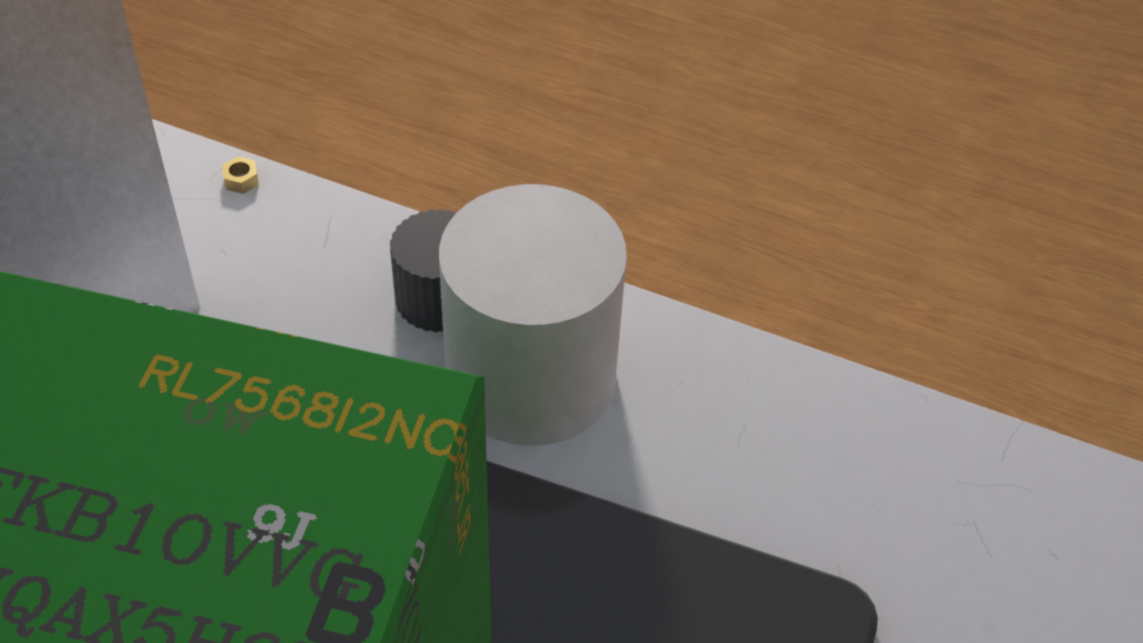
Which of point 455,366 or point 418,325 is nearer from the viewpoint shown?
point 455,366

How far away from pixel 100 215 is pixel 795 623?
190 millimetres

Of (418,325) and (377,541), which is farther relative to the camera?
(418,325)

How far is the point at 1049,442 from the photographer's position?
393 millimetres

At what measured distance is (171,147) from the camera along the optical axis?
45.1 cm

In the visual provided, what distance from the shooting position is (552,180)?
1480mm

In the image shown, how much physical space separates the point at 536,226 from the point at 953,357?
41.35 inches

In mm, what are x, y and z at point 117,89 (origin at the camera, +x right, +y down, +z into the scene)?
(-104, -53, 342)

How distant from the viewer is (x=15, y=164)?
32.4 centimetres

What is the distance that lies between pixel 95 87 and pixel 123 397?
0.529 ft

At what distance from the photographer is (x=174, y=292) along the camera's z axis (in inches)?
15.68

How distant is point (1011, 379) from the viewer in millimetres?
1341

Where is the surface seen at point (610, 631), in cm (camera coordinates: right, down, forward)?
(0.9, 7.1, 34.5)

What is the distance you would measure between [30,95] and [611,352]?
5.87 inches

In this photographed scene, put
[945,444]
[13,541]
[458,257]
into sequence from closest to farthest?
[13,541]
[458,257]
[945,444]

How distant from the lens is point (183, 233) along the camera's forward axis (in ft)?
1.409

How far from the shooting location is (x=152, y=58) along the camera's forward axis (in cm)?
157.5
